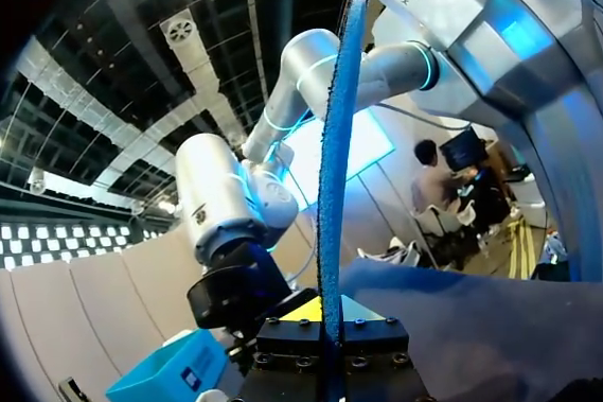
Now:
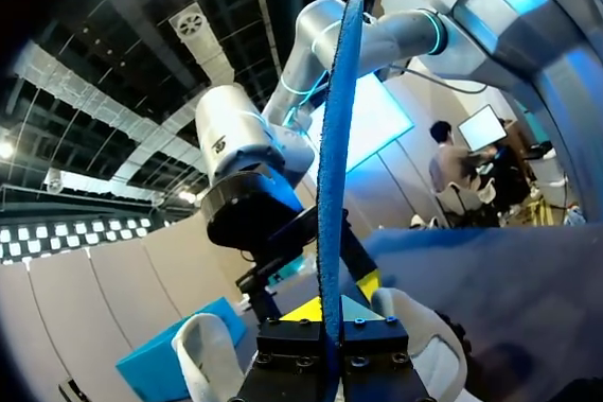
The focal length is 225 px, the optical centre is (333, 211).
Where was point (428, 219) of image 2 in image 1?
[407, 241]
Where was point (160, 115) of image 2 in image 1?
[144, 121]
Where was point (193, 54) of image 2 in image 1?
[180, 62]
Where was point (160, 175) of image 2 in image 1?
[141, 183]
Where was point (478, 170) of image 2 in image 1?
[459, 191]
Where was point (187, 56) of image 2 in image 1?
[174, 63]
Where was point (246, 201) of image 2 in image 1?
[235, 302]
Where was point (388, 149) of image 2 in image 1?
[368, 171]
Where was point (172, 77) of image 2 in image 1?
[158, 84]
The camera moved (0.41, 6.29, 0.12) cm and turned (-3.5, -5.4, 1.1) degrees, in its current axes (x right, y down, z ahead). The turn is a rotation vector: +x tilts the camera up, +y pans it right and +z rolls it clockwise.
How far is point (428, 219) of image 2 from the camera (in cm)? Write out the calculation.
Same point in image 1: (407, 241)
Lens distortion: too large to triangulate
Estimated depth ≈ 200.8 cm
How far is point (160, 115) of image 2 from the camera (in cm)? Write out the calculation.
Same point in image 1: (144, 121)
Lens distortion: too large to triangulate
Estimated depth ≈ 340.7 cm
